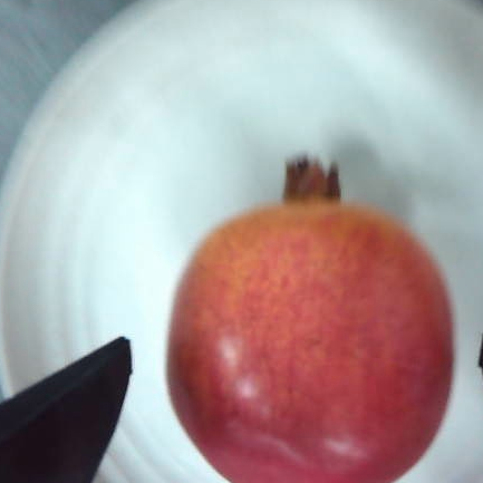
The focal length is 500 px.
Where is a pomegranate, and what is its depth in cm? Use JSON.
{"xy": [309, 355], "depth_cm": 10.7}
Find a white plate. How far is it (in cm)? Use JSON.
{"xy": [457, 126], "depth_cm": 16.7}
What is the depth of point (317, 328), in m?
0.108
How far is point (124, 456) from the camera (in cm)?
17.6
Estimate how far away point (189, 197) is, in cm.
18.1
